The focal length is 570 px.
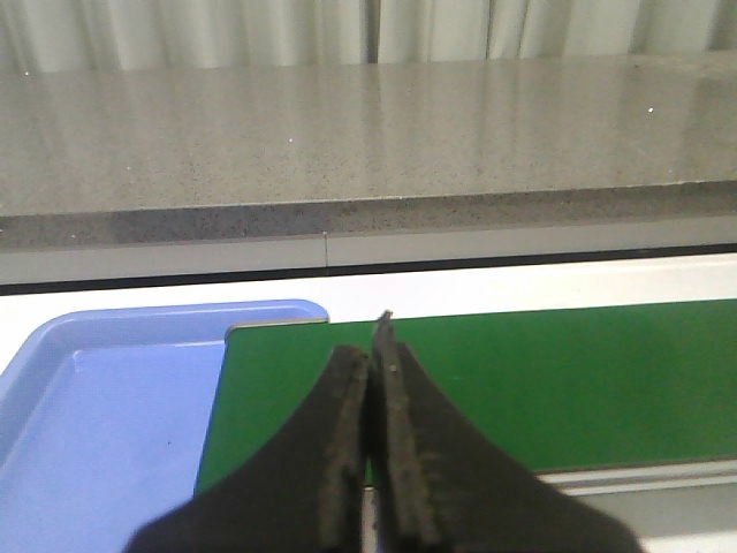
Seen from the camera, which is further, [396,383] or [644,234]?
[644,234]

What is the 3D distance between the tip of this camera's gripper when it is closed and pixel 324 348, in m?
0.299

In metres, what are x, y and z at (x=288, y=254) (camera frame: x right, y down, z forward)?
(-0.086, 0.001, 0.602)

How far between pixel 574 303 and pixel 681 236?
0.166 m

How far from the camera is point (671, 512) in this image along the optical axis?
354 mm

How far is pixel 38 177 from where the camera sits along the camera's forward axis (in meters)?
0.624

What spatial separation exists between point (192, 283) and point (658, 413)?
1.490ft

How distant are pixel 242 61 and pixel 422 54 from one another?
1.148ft

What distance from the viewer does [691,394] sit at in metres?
0.358

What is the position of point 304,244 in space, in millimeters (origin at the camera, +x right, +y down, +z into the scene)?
(-68, -9, 597)

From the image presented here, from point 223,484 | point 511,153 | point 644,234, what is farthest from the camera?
point 511,153

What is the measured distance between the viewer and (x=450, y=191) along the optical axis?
1.920 feet

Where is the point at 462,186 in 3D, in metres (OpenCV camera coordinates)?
(0.098, -0.071, 0.596)

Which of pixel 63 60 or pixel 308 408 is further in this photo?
pixel 63 60

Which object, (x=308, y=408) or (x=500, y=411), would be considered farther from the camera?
(x=500, y=411)

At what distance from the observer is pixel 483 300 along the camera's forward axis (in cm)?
57.7

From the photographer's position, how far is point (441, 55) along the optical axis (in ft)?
3.654

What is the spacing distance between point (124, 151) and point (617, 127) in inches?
24.56

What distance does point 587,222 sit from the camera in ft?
1.995

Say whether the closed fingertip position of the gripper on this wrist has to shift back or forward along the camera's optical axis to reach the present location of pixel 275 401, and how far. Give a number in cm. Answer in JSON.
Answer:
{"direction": "forward", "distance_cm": 25.1}

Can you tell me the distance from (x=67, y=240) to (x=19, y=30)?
0.693 m

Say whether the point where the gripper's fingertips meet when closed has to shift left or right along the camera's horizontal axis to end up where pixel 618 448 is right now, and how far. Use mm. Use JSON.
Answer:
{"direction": "right", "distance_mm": 143}

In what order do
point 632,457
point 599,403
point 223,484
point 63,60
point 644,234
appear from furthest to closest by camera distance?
point 63,60 → point 644,234 → point 599,403 → point 632,457 → point 223,484

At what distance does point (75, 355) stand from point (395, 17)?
0.839m

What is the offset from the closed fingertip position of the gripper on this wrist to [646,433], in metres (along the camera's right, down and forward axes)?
(0.162, 0.072, 0.218)

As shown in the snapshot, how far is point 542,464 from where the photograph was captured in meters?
0.324

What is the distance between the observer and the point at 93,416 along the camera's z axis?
1.458 feet
